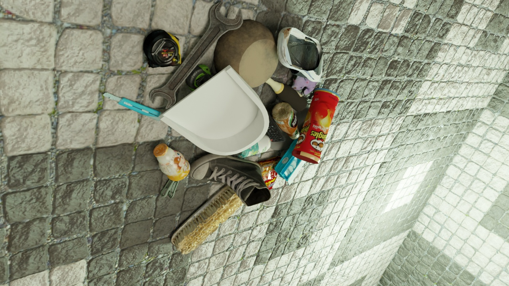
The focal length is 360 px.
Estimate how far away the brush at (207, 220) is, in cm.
109.5
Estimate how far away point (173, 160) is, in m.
0.85
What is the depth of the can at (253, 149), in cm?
104.0
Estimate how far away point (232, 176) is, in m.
0.95
